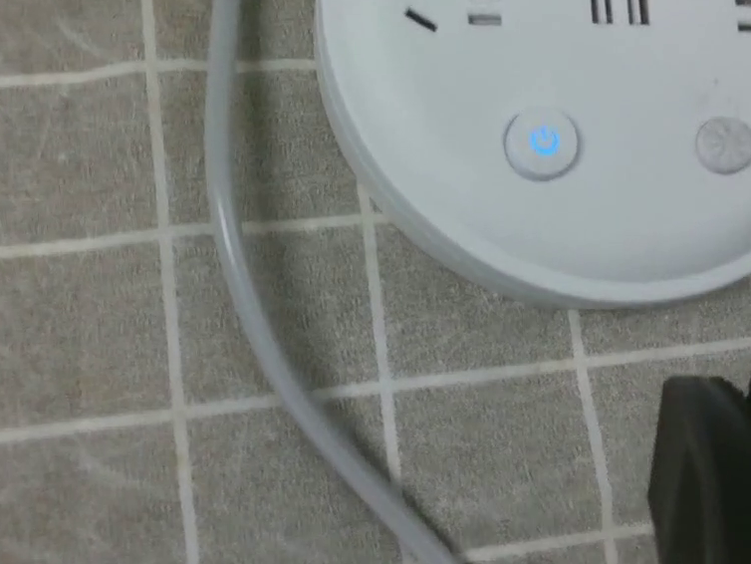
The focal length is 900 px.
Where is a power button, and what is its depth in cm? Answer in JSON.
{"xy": [540, 141], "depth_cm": 19.6}
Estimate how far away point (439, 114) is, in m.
0.20
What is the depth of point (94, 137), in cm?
21.1
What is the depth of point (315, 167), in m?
0.22
